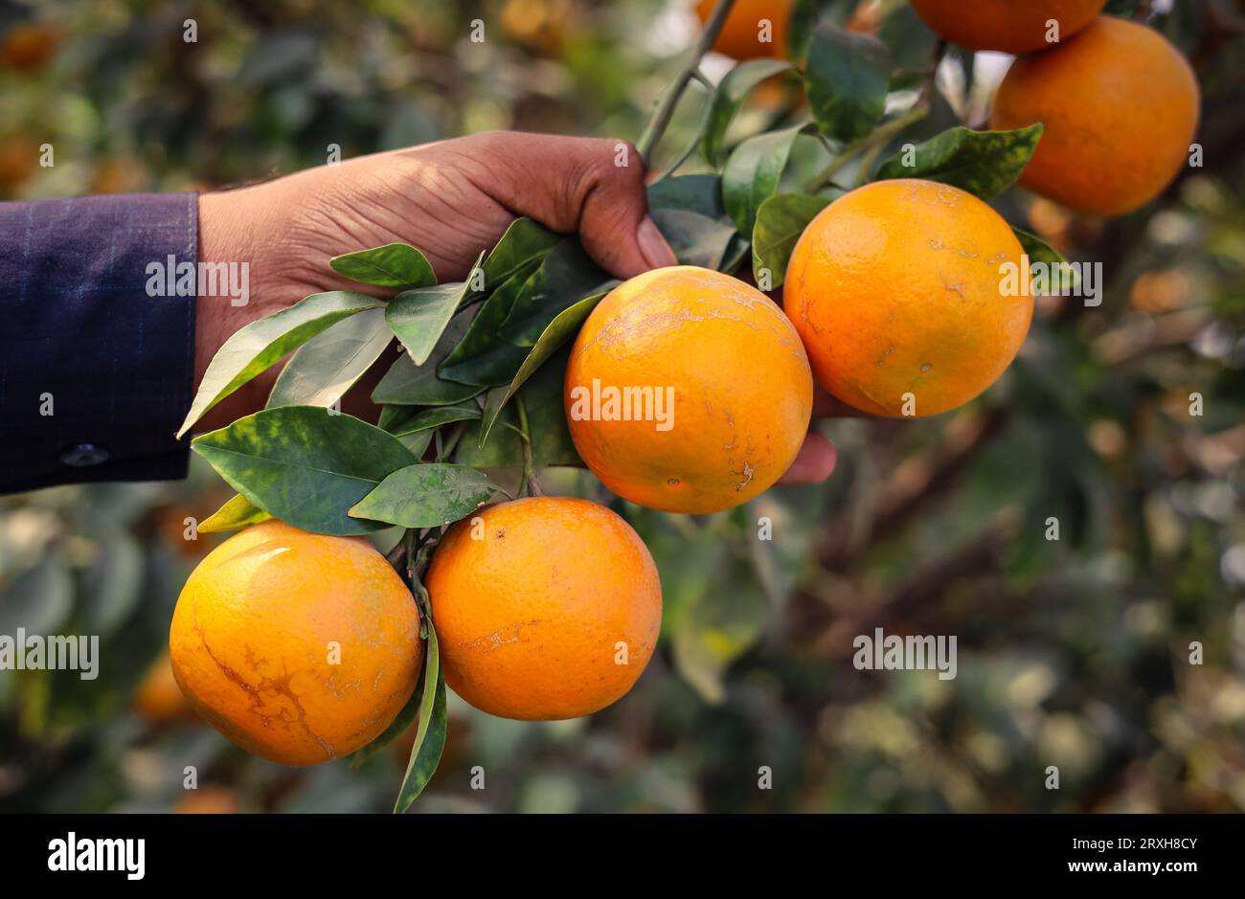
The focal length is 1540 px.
[INFO] the orange fruit at column 297, row 642 ↔ the green leaf at column 305, row 463 distance: 54 mm.
[INFO] width across the green leaf at column 305, row 463: 35 mm.
[INFO] the orange fruit at column 297, row 642 physical width: 69 mm.
